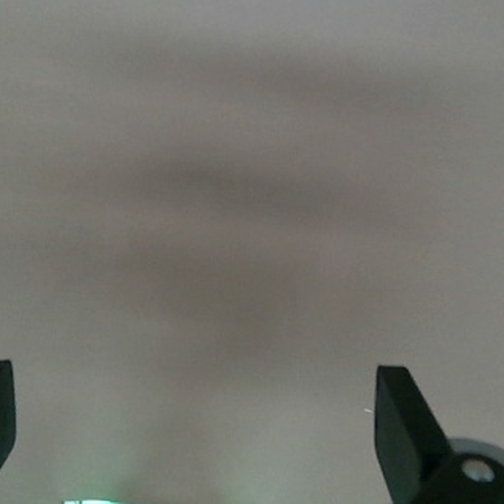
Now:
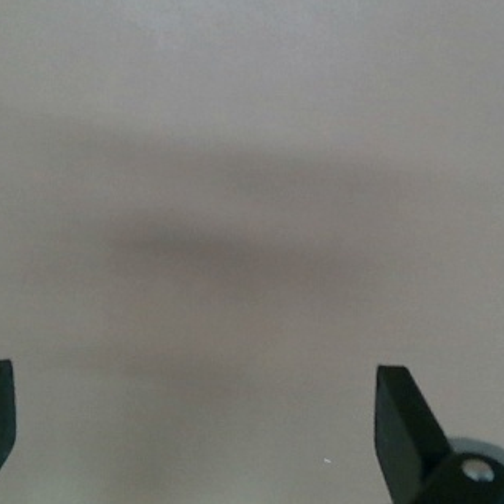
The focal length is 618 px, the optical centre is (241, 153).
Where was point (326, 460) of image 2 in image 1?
[367, 409]
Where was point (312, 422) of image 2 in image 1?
[353, 373]
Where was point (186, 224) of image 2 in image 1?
[218, 174]
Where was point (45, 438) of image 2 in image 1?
[81, 386]
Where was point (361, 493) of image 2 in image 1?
hidden
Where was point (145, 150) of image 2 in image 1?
[171, 95]
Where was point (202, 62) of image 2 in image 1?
out of view
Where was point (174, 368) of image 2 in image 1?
[208, 320]
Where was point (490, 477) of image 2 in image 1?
on the gripper
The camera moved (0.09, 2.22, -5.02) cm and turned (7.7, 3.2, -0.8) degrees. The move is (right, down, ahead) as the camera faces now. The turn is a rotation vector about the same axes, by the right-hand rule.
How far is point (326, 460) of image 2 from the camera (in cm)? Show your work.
Match in image 1: (367, 409)
Lens distortion: small
Corrected for the turn = (367, 409) rotated by (-7.7, -3.2, 0.8) degrees = (334, 511)
Disparity in y = 511 - 460 = 51 px
Pixels from centre = 511 - 153 = 358 px
Depth = (focal length * move down - pixels from centre * move ahead) / disparity = (618 * 2.22 - 358 * (-5.02)) / 51 = (1371.96 - (-1797.16)) / 51 = 3169.12 / 51 = 62.1 cm
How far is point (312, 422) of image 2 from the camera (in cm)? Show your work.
Match in image 1: (353, 373)
Lens distortion: small
Corrected for the turn = (353, 373) rotated by (-7.7, -3.2, 0.8) degrees = (319, 471)
Disparity in y = 471 - 422 = 49 px
Pixels from centre = 471 - 153 = 318 px
Depth = (focal length * move down - pixels from centre * move ahead) / disparity = (618 * 2.22 - 318 * (-5.02)) / 49 = (1371.96 - (-1596.36)) / 49 = 2968.32 / 49 = 60.6 cm
